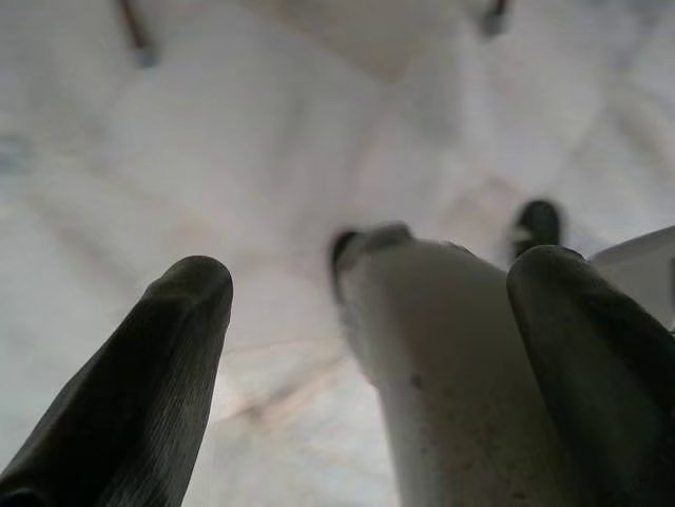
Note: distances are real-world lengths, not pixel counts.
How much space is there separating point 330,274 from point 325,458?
266 millimetres

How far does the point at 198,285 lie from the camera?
83 mm

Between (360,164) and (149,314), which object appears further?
(360,164)

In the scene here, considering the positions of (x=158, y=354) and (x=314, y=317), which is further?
(x=314, y=317)

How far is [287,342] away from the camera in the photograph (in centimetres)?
57.2

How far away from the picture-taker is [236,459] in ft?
1.98

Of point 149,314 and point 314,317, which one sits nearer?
point 149,314

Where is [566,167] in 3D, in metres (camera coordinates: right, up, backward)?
(0.295, 0.111, -0.558)

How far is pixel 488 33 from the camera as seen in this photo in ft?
1.74

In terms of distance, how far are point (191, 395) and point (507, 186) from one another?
552 mm

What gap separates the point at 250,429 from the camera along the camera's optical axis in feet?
1.95

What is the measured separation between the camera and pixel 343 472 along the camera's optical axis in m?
0.61

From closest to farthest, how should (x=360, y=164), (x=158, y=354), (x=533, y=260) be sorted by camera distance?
(x=158, y=354) < (x=533, y=260) < (x=360, y=164)

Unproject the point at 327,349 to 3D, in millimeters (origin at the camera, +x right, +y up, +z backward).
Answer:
(-18, -129, -575)

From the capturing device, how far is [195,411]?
7.6 cm

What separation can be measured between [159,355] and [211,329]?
0.02 metres

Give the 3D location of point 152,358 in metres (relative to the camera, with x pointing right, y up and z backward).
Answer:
(-0.028, -0.016, -0.063)

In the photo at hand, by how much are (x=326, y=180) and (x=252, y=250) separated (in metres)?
0.13

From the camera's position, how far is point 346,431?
599 millimetres

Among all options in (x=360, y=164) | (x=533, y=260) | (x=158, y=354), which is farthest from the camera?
(x=360, y=164)

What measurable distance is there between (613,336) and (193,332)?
68 millimetres

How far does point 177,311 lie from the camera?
7.3cm

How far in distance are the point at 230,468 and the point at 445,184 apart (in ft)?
1.61
